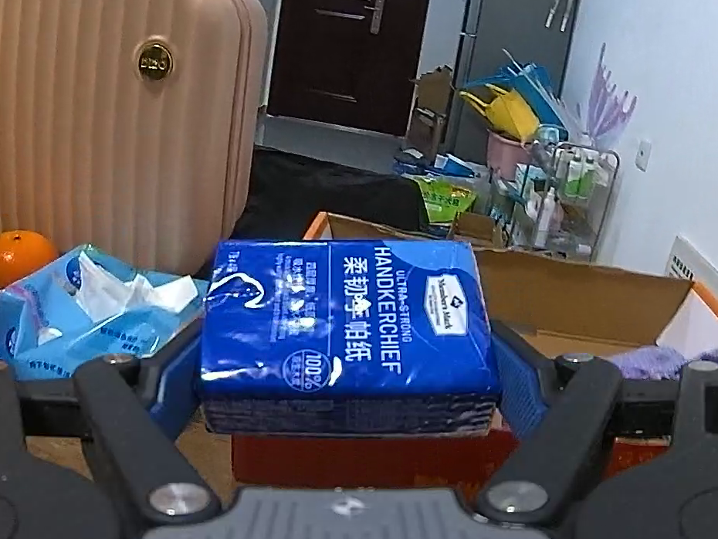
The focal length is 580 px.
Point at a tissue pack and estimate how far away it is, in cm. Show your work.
Location: (360, 337)
Edge pixels: (202, 337), (490, 337)
Size in pixels = 490 − 202 = 288 px
Actual size ≈ 6.6 cm
Depth = focal length × actual size / size in pixels = 580 × 6.6 / 288 = 13.3 cm
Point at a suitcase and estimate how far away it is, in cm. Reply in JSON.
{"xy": [85, 103], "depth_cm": 37.0}
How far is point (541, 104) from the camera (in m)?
2.30
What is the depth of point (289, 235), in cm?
121.2
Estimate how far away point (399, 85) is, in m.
4.59
